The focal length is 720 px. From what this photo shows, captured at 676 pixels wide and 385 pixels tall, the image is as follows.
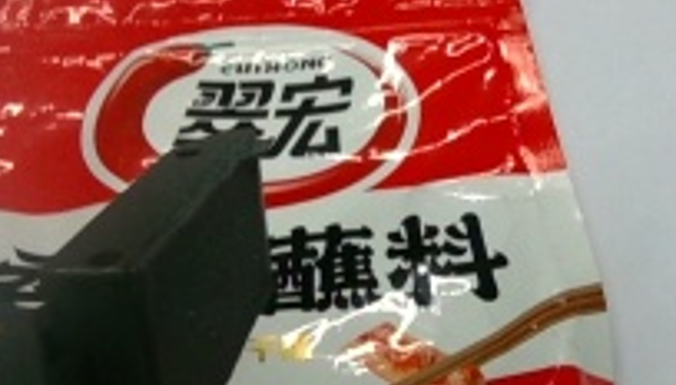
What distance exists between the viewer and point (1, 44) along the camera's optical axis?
0.215m

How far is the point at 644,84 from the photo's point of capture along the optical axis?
20.0 centimetres

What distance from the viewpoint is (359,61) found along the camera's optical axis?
20.5 centimetres

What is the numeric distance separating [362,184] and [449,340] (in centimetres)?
5.0

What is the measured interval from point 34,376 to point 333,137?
0.131 meters

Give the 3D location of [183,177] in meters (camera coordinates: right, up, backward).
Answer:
(-0.019, 0.002, -0.098)

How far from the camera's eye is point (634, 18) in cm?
21.8

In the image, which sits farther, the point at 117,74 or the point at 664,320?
the point at 117,74

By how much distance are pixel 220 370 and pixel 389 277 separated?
0.238 feet

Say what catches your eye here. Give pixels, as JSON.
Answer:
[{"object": "red seasoning pouch", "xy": [266, 293]}]

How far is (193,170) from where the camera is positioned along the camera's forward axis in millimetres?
99

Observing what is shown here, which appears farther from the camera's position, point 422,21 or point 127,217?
point 422,21

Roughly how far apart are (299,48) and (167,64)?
0.036m

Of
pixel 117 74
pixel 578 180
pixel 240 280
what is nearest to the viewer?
pixel 240 280

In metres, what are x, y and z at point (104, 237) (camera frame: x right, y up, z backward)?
(-0.024, -0.005, -0.082)

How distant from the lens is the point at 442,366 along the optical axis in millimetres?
142

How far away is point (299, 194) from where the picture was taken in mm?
181

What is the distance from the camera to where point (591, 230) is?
17.1cm
